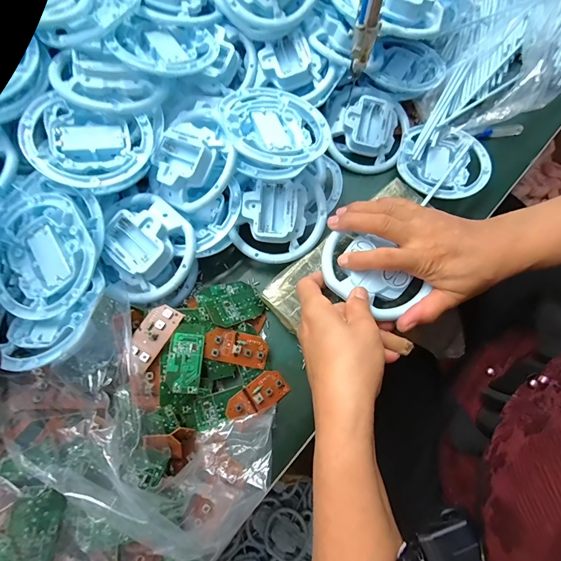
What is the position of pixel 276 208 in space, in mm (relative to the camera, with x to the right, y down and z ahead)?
(-4, -71, 332)

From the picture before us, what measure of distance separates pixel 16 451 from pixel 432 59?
0.567m

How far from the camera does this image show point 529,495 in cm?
16.9

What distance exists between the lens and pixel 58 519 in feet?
0.754

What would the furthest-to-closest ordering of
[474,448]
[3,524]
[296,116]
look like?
[296,116] > [474,448] > [3,524]

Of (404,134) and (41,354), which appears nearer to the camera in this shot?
(41,354)

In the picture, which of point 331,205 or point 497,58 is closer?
point 331,205

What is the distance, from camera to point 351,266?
302 millimetres

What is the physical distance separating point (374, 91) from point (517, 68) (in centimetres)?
20.7

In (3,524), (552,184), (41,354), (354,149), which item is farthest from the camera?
(552,184)

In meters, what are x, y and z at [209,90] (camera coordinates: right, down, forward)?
(-0.077, -0.206, 0.363)

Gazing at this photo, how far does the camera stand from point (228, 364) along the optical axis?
313 mm

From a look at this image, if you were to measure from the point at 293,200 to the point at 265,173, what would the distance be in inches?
1.48

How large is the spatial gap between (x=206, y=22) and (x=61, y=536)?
46.6cm

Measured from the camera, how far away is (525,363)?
1.037 feet

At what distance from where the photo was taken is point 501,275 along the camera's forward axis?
0.284 metres

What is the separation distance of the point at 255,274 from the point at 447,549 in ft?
0.877

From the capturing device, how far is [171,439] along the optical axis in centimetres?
27.0

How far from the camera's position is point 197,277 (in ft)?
1.157

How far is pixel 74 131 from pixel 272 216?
0.644 feet

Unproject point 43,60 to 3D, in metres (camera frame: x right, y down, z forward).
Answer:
(-0.229, -0.212, 0.321)

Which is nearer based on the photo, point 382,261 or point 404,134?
point 382,261

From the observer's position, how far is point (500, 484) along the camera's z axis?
186 millimetres
